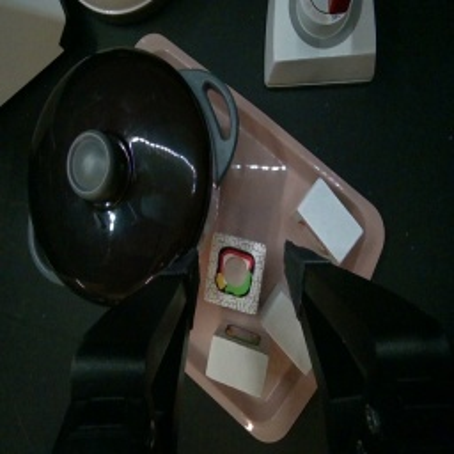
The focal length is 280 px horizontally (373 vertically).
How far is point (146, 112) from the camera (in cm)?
14.9
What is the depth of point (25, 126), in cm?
25.2
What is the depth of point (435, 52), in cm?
20.0
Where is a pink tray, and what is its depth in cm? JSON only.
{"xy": [364, 250], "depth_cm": 19.6}
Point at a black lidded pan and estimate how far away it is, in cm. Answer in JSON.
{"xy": [116, 169], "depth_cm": 13.8}
